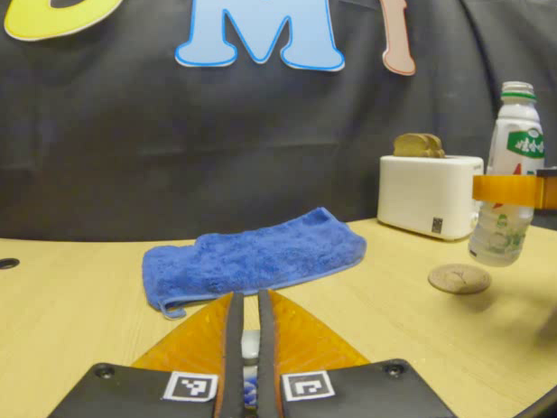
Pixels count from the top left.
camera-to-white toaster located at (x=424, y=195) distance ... 50.8 cm
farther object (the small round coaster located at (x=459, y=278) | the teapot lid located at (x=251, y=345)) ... the small round coaster
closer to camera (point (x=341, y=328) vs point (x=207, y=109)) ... point (x=341, y=328)
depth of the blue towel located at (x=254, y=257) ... 41.0 cm
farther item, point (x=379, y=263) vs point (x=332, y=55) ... point (x=332, y=55)
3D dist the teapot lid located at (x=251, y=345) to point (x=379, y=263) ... 37.5 cm
